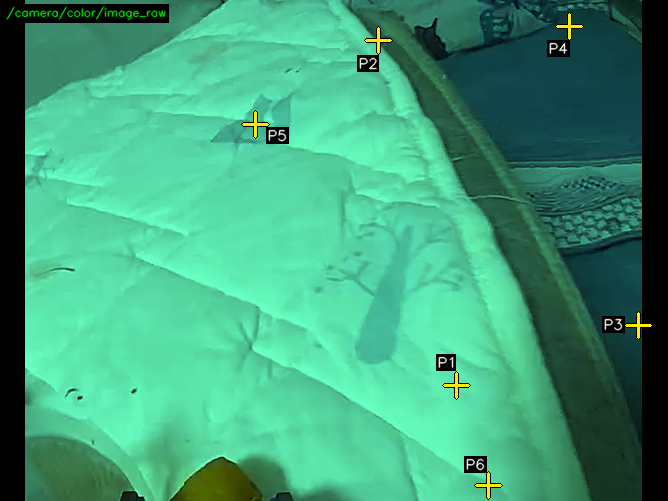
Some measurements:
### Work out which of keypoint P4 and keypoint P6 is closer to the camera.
Keypoint P6

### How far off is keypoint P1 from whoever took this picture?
0.145 meters

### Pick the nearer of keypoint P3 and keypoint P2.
Keypoint P2

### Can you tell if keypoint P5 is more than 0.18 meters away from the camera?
Yes

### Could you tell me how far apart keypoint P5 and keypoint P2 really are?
0.099 meters

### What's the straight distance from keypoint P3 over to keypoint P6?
0.438 meters

